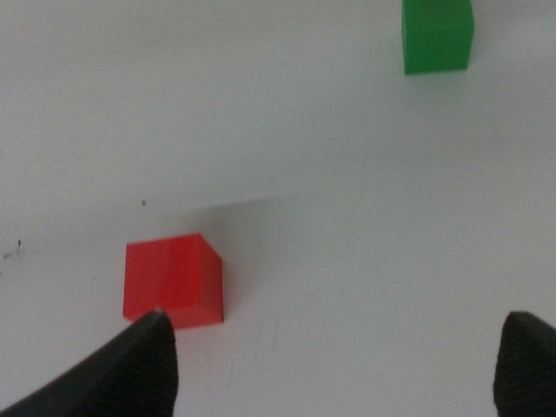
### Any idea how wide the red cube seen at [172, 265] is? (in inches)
2.6 in

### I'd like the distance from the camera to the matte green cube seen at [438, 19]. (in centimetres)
39.1 cm

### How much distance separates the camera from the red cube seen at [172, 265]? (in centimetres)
33.8 cm

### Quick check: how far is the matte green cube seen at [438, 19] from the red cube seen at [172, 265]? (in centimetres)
25.8 cm

